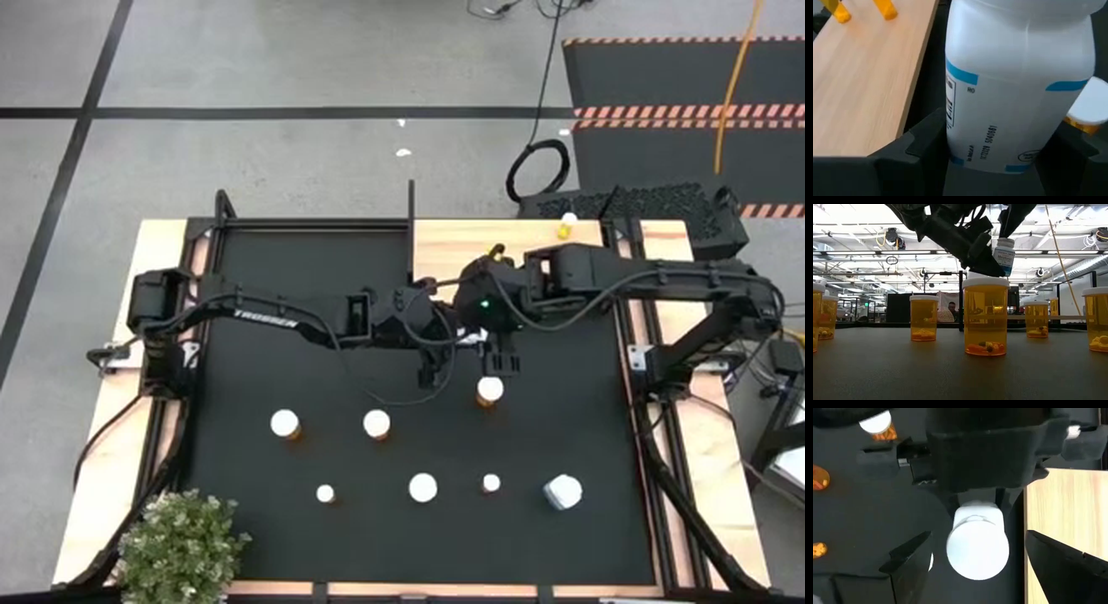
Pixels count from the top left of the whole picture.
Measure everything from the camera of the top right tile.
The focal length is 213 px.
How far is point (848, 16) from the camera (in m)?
0.35
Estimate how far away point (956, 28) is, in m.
0.05
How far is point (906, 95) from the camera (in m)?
0.24
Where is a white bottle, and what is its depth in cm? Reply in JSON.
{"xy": [1019, 91], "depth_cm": 5.4}
